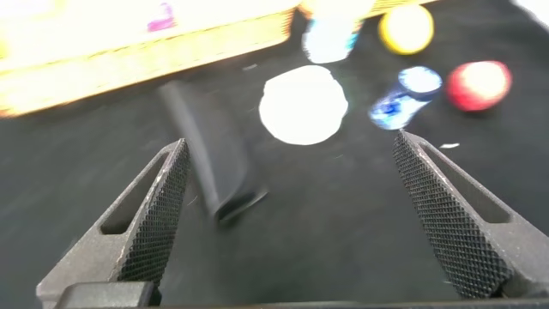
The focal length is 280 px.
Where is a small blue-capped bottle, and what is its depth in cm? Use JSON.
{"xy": [414, 90], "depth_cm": 33.6}
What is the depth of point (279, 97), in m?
0.35
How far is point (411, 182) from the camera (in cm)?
10.8
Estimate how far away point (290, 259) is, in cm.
28.8
